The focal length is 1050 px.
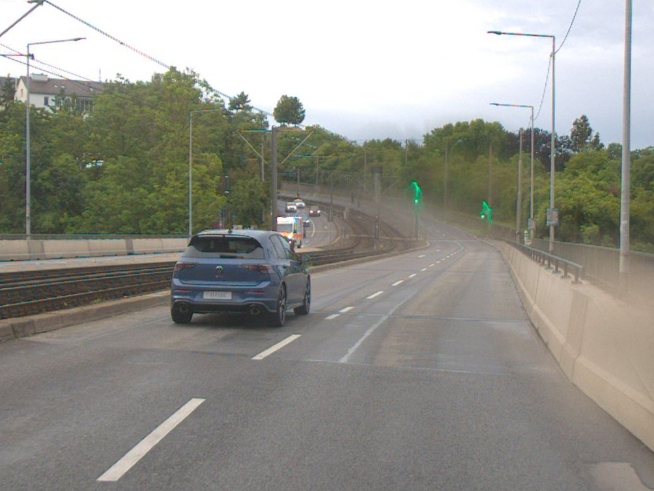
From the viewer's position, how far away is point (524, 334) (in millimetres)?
15807

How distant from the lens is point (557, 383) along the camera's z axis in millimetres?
10817

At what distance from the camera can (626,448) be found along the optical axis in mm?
7476

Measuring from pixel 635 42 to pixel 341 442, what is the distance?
1731cm

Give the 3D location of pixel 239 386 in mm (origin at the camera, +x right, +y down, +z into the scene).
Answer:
(-840, 1290, 10120)

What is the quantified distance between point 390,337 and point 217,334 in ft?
8.01

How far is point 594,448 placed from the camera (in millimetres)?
7506

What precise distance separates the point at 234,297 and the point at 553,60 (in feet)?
128

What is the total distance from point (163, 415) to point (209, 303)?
21.9 feet

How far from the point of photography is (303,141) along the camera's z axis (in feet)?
170

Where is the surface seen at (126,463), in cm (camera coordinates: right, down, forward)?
(-128, 133, 677)

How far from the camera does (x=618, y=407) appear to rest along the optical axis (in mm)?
9132

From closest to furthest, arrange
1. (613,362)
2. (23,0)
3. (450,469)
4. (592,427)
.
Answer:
(450,469) → (592,427) → (613,362) → (23,0)

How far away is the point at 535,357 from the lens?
43.0 feet

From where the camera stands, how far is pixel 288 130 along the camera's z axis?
5195 centimetres

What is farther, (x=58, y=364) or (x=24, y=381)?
(x=58, y=364)

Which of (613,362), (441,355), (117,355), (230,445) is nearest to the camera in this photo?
(230,445)

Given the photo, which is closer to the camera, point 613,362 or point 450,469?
point 450,469

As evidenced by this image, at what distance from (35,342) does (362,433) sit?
21.9 ft

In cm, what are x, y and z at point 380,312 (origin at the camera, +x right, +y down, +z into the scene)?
(97, 115, 1910)

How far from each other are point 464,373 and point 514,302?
11.1 meters

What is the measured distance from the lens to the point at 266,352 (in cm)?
1283

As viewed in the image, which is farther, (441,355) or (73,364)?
(441,355)
